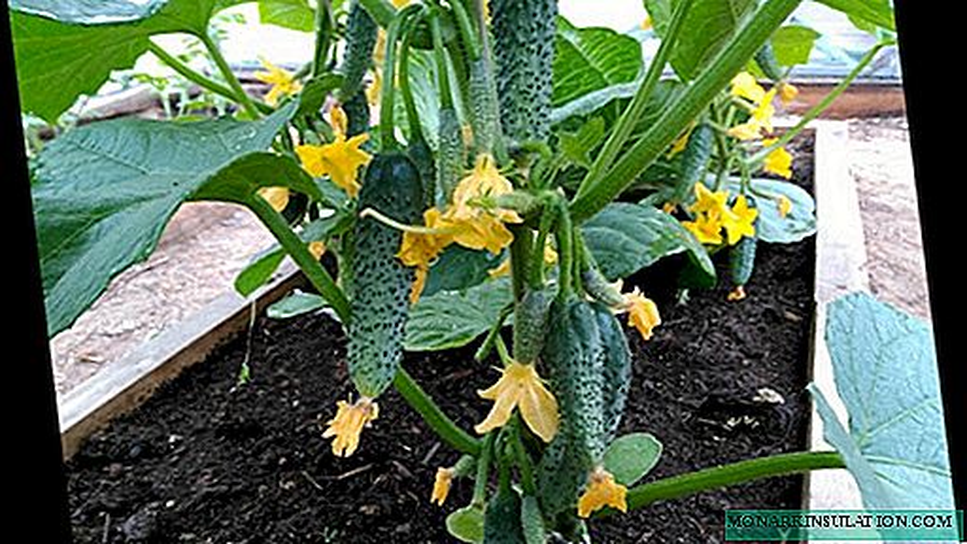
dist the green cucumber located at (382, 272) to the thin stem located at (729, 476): 180 millimeters
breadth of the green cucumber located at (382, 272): 25 millimeters
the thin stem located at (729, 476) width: 8 millimeters
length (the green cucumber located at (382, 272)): 101 millimeters
